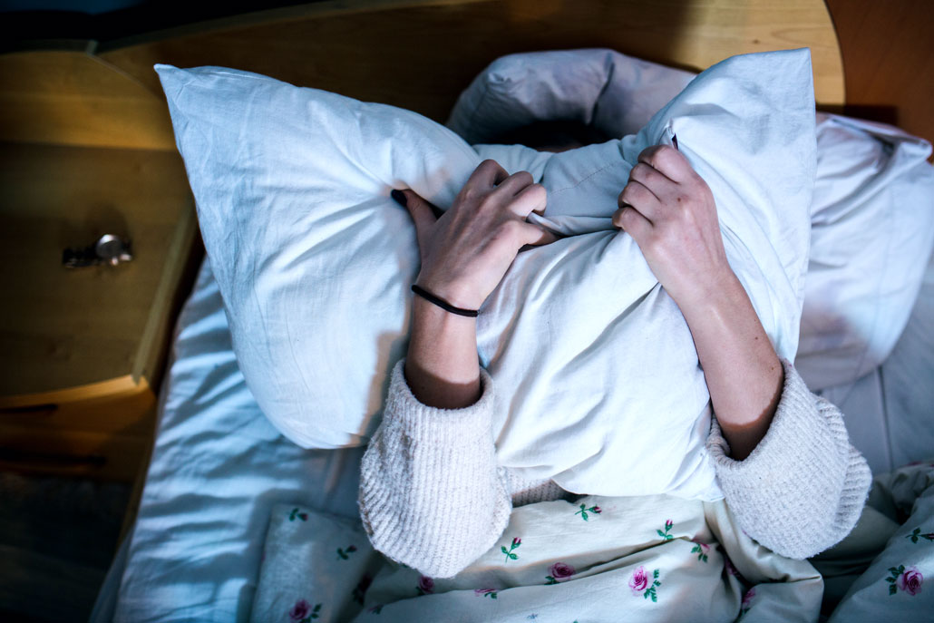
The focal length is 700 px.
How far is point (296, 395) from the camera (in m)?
0.69
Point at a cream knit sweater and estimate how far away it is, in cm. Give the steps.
Pixel: (475, 495)
Opposite edges: (364, 484), (868, 472)
Size in the image = sqrt((868 - 364)**2 + (484 - 472)**2) = 504 px
True size ~ 44.9 cm
Depth = focal length * true size / size in the image = 700 * 44.9 / 504 = 62.4 cm
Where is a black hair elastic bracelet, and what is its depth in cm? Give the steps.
Pixel: (442, 303)
Opposite edges: (412, 288), (475, 316)
Size in the image = sqrt((475 - 412)**2 + (316 - 288)**2) = 69 px
True size ~ 6.0 cm
Depth = focal length * true size / size in the image = 700 * 6.0 / 69 = 60.9 cm
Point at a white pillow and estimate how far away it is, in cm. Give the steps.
Pixel: (553, 298)
Opposite edges: (203, 232), (801, 288)
Size in the image = sqrt((801 - 203)**2 + (288 - 232)**2) = 601 px
True size ~ 55.5 cm
Depth = focal length * true size / size in the image = 700 * 55.5 / 601 = 64.6 cm
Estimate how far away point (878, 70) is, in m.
0.87
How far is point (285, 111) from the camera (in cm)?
66.4
